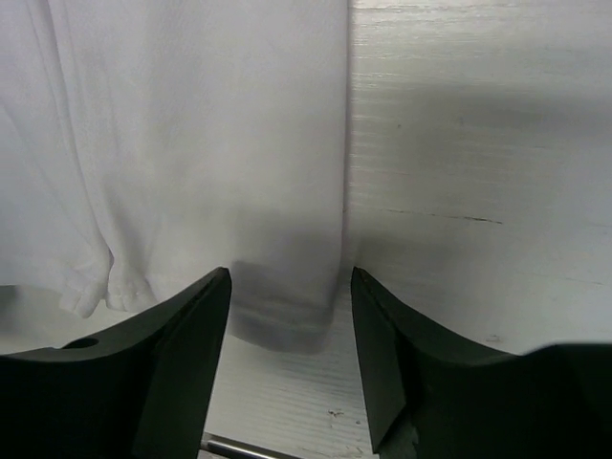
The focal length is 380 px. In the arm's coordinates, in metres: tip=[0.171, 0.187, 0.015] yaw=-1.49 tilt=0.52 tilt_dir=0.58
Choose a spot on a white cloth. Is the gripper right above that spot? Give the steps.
White cloth: at (173, 129)
Spot straight below the gripper: (295, 268)
Offset right in the image ≈ -0.047 m
Offset up in the image ≈ 0.054 m
Image right, in the arm's axes = (cos(yaw), sin(yaw)) = (cos(-1.49), sin(-1.49)) = (0.081, -0.997)
Image up, in the arm's axes = (-sin(yaw), cos(yaw)) = (0.997, 0.081)
Move = offset right × image right + offset up × image up = -0.047 × (0.081, -0.997) + 0.054 × (0.997, 0.081) = (0.050, 0.051) m
New position = tip + move = (0.171, 0.187) + (0.050, 0.051) = (0.221, 0.238) m
Distance to move = √(0.050² + 0.051²) = 0.071 m
Lined up (within 0.02 m)? 0.071 ≥ 0.02, so no
